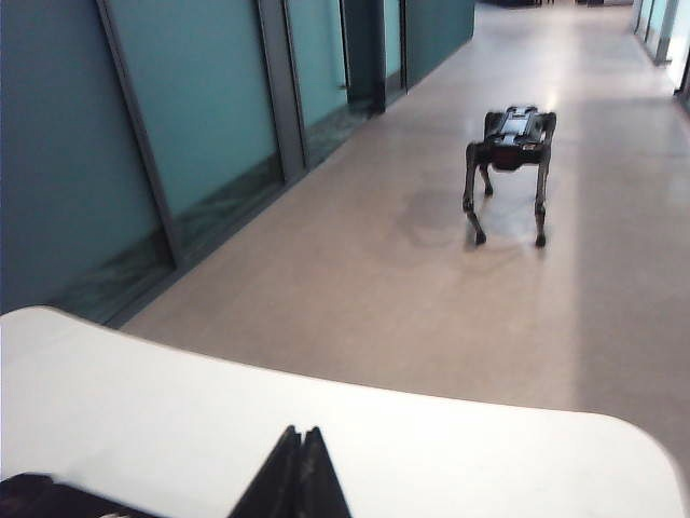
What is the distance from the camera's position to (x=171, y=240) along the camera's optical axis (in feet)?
6.223

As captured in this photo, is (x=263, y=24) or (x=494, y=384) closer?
(x=494, y=384)

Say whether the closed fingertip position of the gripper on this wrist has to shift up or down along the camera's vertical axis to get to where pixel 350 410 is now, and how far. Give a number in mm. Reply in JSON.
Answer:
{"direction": "down", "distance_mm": 97}

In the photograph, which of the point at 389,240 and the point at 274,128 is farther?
the point at 274,128

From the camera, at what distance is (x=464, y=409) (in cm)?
42.3

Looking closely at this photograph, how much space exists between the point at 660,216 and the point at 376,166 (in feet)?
4.739

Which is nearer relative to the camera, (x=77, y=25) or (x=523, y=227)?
(x=77, y=25)

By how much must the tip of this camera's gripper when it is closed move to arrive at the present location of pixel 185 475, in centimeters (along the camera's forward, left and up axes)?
(29.2, 12.1, -13.4)

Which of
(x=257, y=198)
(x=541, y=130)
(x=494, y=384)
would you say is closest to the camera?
(x=494, y=384)

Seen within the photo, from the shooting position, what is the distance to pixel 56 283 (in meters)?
1.507

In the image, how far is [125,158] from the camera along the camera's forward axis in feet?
5.418

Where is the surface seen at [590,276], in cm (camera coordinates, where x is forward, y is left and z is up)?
(179.9, -87.3, -7.1)

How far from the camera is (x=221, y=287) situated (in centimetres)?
191.7

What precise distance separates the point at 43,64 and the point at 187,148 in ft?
2.036

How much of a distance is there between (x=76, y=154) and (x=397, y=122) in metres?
2.458

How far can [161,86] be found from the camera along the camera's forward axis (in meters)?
1.754

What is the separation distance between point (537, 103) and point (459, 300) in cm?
252.0

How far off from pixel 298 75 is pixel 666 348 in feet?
6.596

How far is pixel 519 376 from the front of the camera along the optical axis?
141.5 centimetres

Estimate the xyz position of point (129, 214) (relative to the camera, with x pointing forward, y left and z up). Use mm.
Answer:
(1713, 770, 150)

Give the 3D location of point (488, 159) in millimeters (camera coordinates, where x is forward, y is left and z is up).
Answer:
(1887, -529, 377)

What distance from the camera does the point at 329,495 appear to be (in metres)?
0.079

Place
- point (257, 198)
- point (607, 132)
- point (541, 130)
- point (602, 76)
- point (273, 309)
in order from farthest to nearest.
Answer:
point (602, 76)
point (607, 132)
point (257, 198)
point (541, 130)
point (273, 309)

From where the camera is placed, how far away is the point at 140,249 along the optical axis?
1793 millimetres

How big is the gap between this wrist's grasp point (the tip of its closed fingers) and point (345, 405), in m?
0.354

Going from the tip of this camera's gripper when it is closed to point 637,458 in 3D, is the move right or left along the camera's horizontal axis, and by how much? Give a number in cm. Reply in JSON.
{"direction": "right", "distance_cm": 22.5}

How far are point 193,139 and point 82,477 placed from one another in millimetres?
1738
